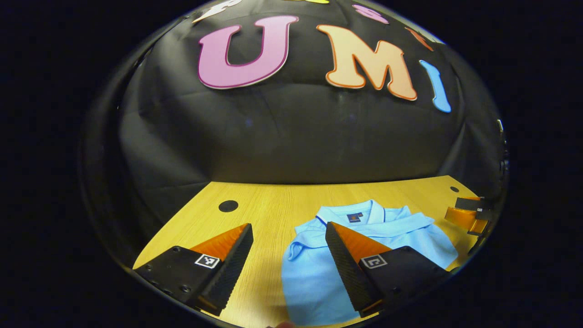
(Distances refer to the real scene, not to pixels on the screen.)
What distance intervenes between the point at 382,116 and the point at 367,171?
0.644 feet

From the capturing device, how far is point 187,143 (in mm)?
386

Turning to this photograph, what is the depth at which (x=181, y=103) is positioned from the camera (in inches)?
12.83

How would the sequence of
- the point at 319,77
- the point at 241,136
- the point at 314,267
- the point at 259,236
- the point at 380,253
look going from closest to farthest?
the point at 380,253
the point at 314,267
the point at 259,236
the point at 319,77
the point at 241,136

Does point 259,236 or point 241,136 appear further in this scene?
point 241,136

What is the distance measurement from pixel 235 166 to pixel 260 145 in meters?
0.113

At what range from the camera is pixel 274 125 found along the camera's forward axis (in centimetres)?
36.2

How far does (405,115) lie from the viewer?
12.37 inches

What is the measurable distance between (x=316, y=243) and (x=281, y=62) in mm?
460

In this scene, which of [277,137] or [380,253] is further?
[277,137]

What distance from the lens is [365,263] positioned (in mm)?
62

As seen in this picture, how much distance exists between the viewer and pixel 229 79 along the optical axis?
0.301m

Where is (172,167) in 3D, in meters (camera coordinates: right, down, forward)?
(-0.430, 0.004, 0.400)

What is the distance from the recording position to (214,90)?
1.041 ft

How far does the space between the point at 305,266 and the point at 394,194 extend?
34.4 centimetres

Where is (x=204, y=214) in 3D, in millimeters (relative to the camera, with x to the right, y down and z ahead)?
(-205, 129, 286)

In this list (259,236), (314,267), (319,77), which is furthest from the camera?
(319,77)

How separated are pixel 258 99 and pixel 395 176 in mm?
504

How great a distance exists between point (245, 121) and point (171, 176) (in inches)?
14.63

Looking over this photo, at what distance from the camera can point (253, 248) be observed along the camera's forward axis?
0.679ft

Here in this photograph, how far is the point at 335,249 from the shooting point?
0.359ft

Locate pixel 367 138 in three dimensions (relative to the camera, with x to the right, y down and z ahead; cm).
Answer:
(21.4, -8.9, 35.9)

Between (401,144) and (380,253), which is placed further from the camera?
(401,144)
